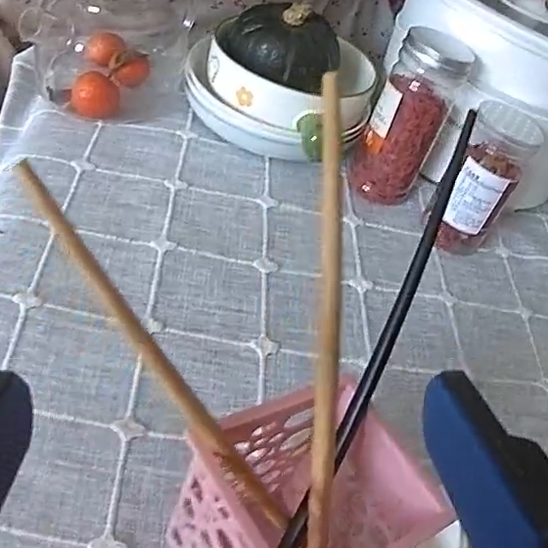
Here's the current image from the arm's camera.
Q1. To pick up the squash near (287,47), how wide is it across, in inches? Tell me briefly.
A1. Somewhere near 3.9 in.

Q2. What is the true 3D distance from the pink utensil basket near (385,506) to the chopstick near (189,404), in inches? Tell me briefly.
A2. Best guess: 3.9 in.

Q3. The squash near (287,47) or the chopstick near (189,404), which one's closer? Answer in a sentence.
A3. It's the chopstick.

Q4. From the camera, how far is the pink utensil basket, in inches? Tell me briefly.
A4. Maybe 8.6 in.

